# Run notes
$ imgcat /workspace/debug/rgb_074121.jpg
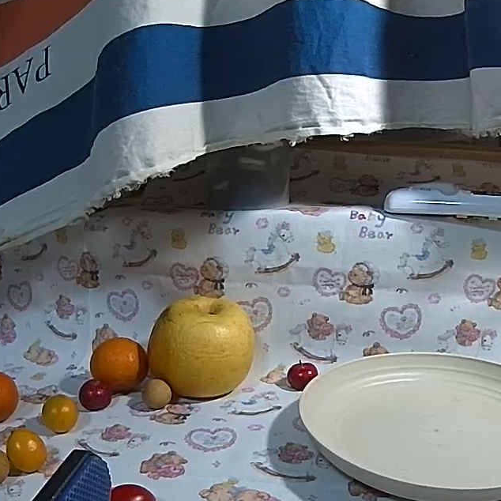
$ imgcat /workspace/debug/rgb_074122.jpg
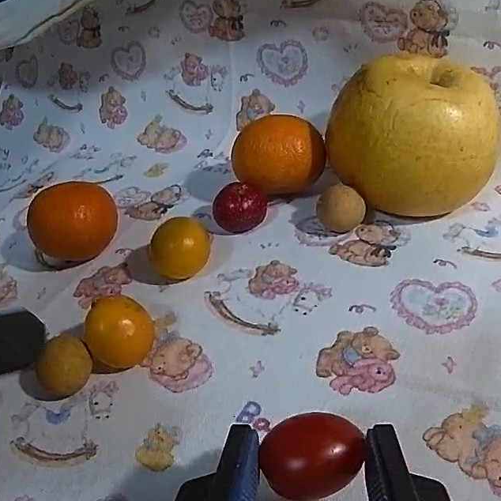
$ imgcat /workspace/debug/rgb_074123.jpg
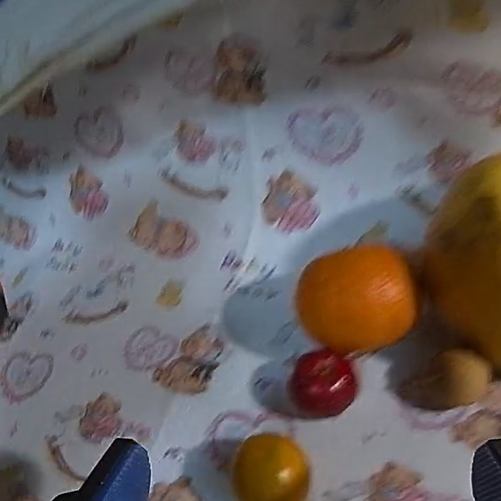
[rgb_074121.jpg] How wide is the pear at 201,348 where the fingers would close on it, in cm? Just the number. 8.5
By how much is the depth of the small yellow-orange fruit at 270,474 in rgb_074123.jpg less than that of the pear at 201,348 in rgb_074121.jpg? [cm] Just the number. 20.5
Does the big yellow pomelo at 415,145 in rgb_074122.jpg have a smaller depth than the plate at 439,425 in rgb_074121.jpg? yep
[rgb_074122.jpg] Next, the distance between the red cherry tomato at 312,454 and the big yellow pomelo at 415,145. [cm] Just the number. 14.5
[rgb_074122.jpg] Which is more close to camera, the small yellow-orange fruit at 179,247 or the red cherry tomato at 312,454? red cherry tomato
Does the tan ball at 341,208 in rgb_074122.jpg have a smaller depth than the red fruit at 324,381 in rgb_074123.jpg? nope
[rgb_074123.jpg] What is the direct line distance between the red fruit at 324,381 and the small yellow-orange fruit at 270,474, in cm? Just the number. 4.2
